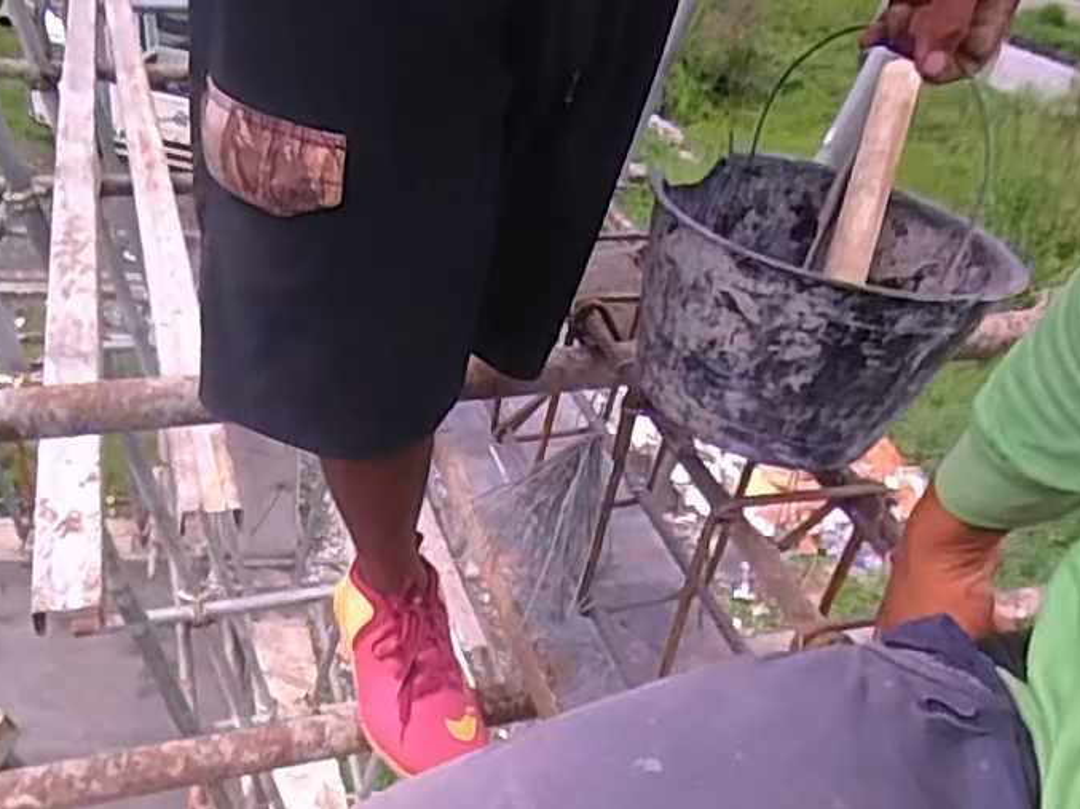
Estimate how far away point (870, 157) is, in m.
0.742
